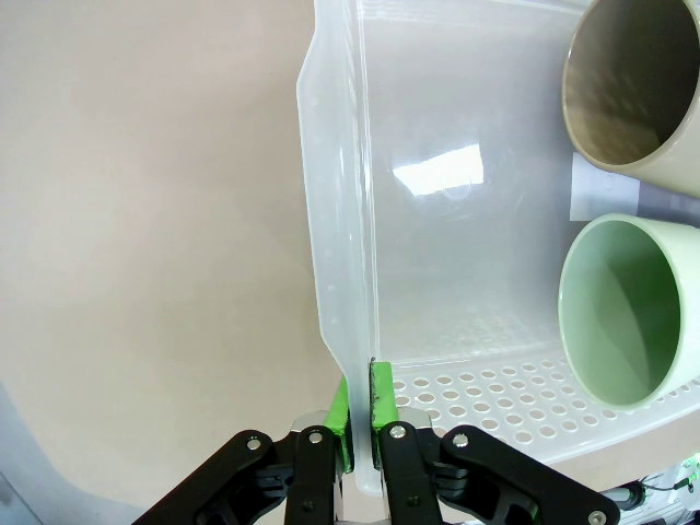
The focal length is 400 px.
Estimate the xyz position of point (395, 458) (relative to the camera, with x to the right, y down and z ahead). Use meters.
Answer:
(0.011, 0.047, 0.089)

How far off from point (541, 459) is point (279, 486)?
11.1cm

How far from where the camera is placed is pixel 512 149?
0.180m

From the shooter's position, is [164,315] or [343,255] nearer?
[343,255]

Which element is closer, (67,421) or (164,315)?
(164,315)

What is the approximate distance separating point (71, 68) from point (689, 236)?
1.143ft

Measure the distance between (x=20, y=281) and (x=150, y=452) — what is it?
189 millimetres

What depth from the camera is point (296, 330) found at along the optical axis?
23.9 cm

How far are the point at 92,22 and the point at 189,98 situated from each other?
0.096 meters

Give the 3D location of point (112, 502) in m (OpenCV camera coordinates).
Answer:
(-0.283, 0.280, 0.352)

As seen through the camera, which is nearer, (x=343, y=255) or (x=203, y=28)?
(x=343, y=255)

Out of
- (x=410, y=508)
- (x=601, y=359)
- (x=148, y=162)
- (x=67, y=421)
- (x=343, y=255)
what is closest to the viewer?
(x=410, y=508)

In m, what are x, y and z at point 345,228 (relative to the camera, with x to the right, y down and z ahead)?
(-0.001, -0.010, 0.102)

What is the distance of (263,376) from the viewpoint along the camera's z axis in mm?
254

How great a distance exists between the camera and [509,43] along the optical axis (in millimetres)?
165

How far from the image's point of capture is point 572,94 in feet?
0.481

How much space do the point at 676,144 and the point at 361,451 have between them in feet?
0.452

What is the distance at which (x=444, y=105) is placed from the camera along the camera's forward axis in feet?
0.568

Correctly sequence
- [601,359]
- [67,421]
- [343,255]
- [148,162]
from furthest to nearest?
1. [67,421]
2. [148,162]
3. [601,359]
4. [343,255]

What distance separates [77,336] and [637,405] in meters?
0.363

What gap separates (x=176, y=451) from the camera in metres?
0.295

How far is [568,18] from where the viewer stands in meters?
0.159

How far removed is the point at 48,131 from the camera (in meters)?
0.202
